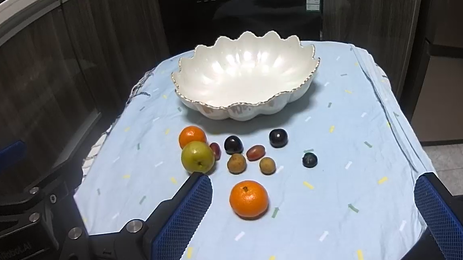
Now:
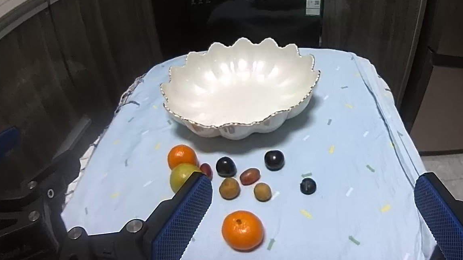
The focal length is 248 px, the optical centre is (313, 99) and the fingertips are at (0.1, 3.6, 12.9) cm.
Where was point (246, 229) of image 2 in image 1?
[252, 195]
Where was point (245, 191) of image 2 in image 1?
[251, 166]
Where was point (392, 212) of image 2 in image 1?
[389, 184]
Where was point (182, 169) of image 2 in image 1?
[193, 146]
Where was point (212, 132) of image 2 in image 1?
[221, 113]
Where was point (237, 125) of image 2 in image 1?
[244, 105]
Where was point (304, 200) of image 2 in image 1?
[306, 173]
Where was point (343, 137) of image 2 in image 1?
[343, 118]
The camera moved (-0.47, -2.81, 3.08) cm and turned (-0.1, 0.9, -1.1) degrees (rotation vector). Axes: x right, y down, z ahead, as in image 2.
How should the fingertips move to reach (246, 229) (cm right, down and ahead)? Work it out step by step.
Same point in image 1: (252, 195)
Lens distortion: too large to triangulate
Estimated depth ≈ 22.4 cm
Right of the camera ≈ -6.9 cm
Down from the camera ≈ 13.4 cm
From the fingertips = (right, down, depth) - fingertips = (-6.9, 13.4, 22.4) - (0.1, 3.6, 12.9) = (-7.0, 9.8, 9.5) cm
Would closing now pinch that exact spot? no
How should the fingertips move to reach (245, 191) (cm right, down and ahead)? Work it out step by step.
Same point in image 1: (251, 166)
Lens distortion: too large to triangulate
Estimated depth ≈ 29.8 cm
Right of the camera ≈ -8.9 cm
Down from the camera ≈ 12.0 cm
From the fingertips = (right, down, depth) - fingertips = (-8.9, 12.0, 29.8) - (0.1, 3.6, 12.9) = (-9.0, 8.4, 16.9) cm
Would closing now pinch that exact spot? no
